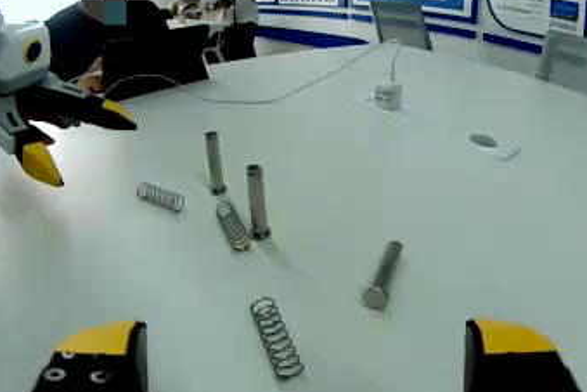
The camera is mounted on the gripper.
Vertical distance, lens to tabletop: 173 millimetres
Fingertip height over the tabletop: 64 millimetres
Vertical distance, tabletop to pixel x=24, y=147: 81 millimetres
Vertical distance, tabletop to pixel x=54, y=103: 95 millimetres
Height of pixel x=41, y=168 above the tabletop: 64 millimetres
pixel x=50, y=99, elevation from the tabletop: 100 millimetres
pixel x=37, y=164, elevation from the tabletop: 67 millimetres
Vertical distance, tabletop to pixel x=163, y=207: 0 millimetres
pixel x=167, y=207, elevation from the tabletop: 0 millimetres
